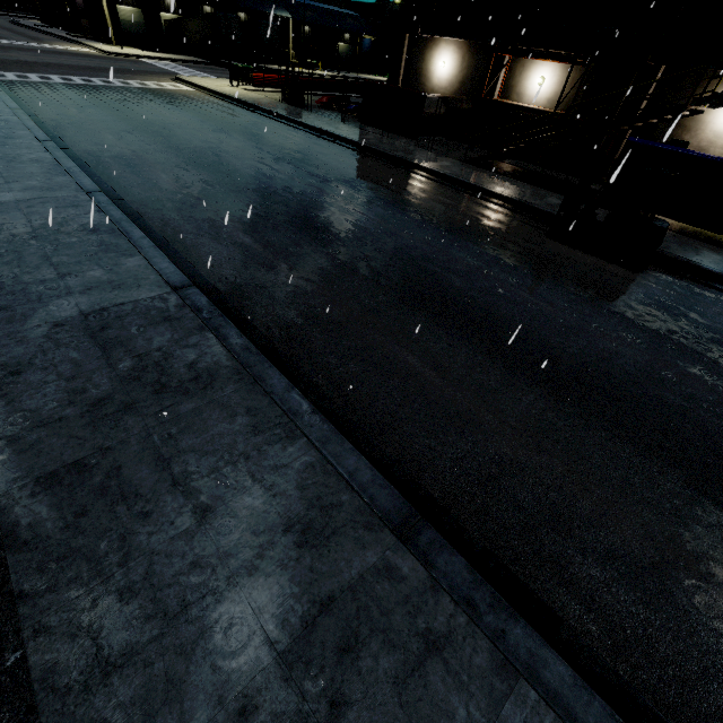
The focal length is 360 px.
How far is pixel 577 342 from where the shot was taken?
6.64 metres

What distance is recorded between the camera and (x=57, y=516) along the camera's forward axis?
3.06m

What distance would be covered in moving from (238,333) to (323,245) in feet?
13.5

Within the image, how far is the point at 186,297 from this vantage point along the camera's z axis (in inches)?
223

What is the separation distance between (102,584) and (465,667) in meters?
2.78

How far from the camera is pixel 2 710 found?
2514 millimetres

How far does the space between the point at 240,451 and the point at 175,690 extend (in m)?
1.85

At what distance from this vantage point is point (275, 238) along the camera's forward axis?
8.39m

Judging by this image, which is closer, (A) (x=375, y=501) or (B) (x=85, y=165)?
(A) (x=375, y=501)

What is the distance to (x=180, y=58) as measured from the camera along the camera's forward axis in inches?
1593

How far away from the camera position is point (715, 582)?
3.61 metres

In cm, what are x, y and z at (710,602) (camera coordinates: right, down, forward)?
(333, 231, 346)

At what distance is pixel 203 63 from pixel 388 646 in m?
55.6

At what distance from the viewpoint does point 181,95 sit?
22.5m

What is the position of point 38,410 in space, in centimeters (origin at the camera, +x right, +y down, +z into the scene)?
(-341, 52, 382)

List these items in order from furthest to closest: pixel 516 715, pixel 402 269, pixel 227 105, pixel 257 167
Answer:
pixel 227 105
pixel 257 167
pixel 402 269
pixel 516 715

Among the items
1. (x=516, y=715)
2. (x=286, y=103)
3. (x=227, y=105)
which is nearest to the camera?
(x=516, y=715)

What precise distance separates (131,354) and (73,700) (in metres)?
3.43

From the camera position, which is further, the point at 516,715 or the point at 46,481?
the point at 46,481

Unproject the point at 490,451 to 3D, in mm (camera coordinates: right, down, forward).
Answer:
(1610, 1118, 4500)

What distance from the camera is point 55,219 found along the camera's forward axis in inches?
282

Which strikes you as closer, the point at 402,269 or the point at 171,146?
the point at 402,269

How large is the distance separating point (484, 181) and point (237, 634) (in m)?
15.7
